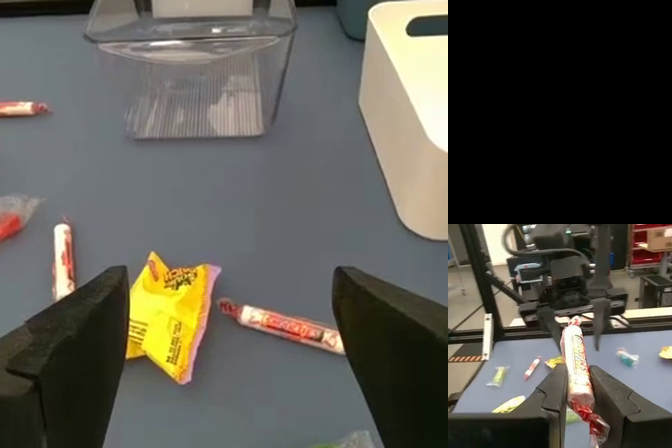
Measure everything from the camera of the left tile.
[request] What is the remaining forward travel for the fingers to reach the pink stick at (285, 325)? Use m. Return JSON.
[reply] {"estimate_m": 0.132}
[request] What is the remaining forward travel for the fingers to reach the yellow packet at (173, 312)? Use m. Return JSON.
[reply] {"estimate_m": 0.129}
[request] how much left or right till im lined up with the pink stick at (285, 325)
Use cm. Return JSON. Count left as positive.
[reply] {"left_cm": -4.5}
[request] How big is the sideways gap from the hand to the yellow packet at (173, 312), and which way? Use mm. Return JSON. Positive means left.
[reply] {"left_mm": 21}
